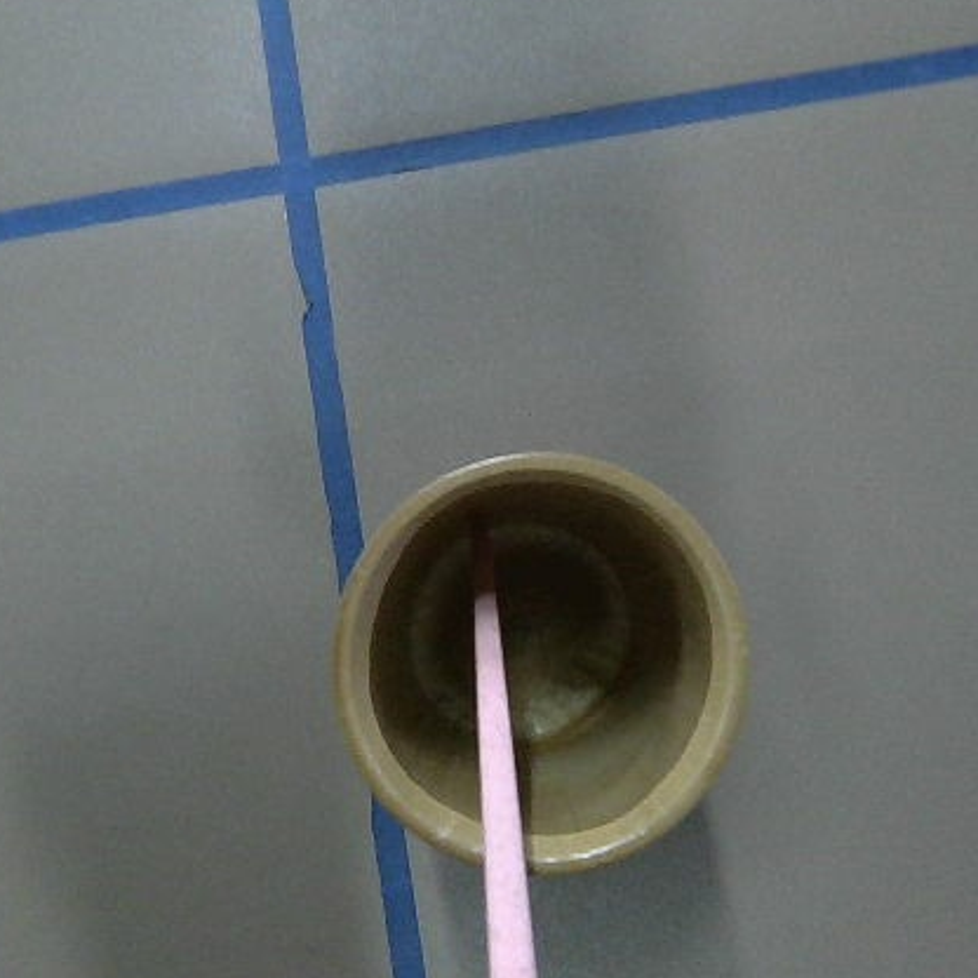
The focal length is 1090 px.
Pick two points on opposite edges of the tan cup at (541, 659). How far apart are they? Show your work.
Physical span ≈ 8.7 cm
Opposite edges: (541, 454), (541, 871)
Span in the image = 871 - 454 = 417 px
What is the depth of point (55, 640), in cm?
34.9
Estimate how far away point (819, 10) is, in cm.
34.3
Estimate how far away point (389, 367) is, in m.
0.347
